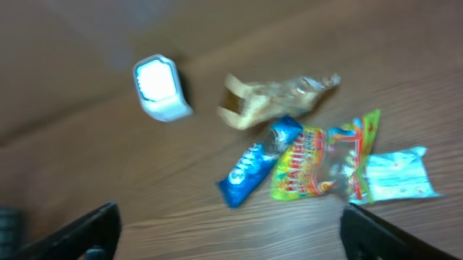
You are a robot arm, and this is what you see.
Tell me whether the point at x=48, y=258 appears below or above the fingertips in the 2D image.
below

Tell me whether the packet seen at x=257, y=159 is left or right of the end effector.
right

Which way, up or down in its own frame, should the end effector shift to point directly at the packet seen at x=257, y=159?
down

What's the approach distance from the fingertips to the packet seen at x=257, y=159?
11.5 inches

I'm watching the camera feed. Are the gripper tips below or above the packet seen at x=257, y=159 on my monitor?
below

